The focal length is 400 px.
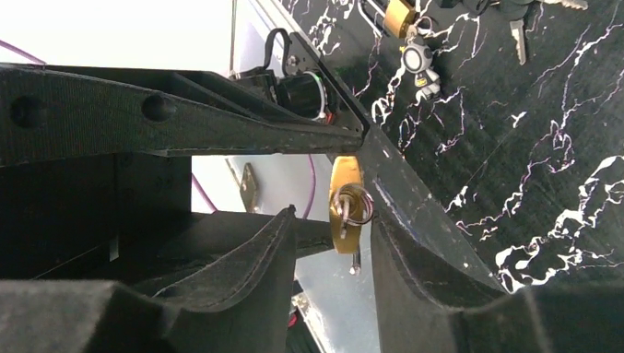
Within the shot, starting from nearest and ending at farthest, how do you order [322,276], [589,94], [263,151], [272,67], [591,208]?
1. [263,151]
2. [589,94]
3. [591,208]
4. [272,67]
5. [322,276]

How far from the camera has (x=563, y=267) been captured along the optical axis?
297 mm

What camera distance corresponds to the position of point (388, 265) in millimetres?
88

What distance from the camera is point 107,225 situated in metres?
0.147

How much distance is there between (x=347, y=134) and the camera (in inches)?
6.33

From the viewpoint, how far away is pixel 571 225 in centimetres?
28.1

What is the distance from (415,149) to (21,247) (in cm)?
35.2

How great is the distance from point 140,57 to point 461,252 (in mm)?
647

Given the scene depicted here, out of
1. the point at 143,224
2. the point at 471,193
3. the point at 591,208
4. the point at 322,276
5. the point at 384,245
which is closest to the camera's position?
the point at 384,245

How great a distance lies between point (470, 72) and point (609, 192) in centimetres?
13.6

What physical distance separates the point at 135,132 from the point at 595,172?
0.278m

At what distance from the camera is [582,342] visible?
30 mm

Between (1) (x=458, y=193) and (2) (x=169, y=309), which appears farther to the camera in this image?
(1) (x=458, y=193)

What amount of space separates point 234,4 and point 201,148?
0.681m

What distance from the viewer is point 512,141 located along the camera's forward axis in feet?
0.997

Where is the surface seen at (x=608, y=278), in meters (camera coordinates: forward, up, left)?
(0.269, -0.072, -0.210)

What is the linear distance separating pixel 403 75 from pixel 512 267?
0.679 ft

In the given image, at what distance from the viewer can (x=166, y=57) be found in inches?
30.06

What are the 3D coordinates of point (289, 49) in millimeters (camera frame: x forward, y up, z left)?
(576, 185, 31)

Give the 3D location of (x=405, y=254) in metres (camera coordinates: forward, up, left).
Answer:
(0.094, -0.019, -0.022)

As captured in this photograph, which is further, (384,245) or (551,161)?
(551,161)

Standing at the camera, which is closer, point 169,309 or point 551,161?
point 169,309

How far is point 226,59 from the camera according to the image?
2.724ft
